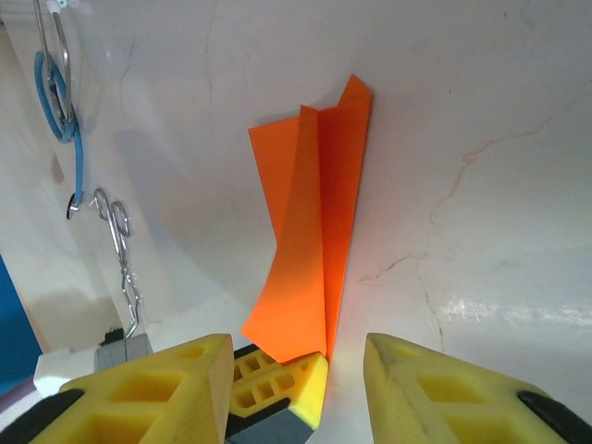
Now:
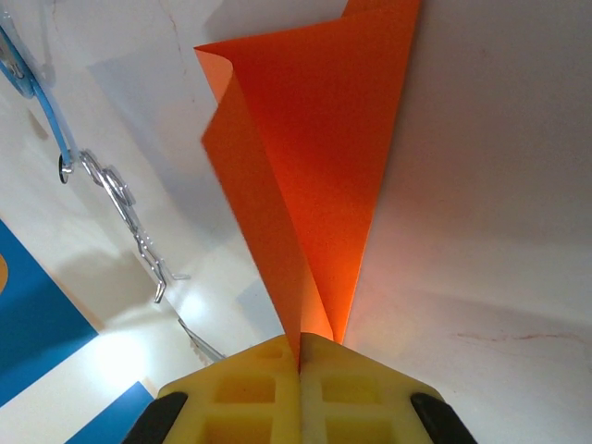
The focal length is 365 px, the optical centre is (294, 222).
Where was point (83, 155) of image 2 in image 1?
[98, 191]
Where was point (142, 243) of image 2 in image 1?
[128, 277]
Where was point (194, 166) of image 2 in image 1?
[199, 184]
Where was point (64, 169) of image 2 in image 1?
[72, 207]
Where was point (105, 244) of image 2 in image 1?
[86, 287]
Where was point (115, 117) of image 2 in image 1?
[142, 152]
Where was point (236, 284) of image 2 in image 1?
[209, 298]
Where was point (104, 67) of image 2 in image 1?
[147, 113]
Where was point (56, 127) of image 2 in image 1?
[80, 168]
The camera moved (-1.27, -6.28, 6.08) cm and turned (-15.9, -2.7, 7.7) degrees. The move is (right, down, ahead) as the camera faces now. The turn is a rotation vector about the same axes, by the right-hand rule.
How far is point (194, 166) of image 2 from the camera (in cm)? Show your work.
Match in image 1: (199, 184)
Lens distortion: small
With the camera's turn undone = (199, 184) rotated by (15.9, 2.7, -7.7) degrees = (200, 90)
Shift in y = 90 - 166 = -76 px
Pixels from centre = 90 - 222 = -132 px
Depth = (focal length * move down - pixels from centre * move ahead) / shift = (365 * (-6.28) - (-132) * 6.08) / (-76) = (-2292.2 - (-802.56)) / (-76) = -1489.64 / (-76) = 19.6 cm
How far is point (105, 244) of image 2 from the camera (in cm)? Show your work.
Match in image 1: (86, 287)
Lens distortion: small
With the camera's turn undone = (86, 287) rotated by (15.9, 2.7, -7.7) degrees = (115, 210)
Shift in y = 210 - 244 = -34 px
Pixels from centre = 210 - 222 = -12 px
Depth = (focal length * move down - pixels from centre * move ahead) / shift = (365 * (-6.28) - (-12) * 6.08) / (-34) = (-2292.2 - (-72.96)) / (-34) = -2219.24 / (-34) = 65.3 cm
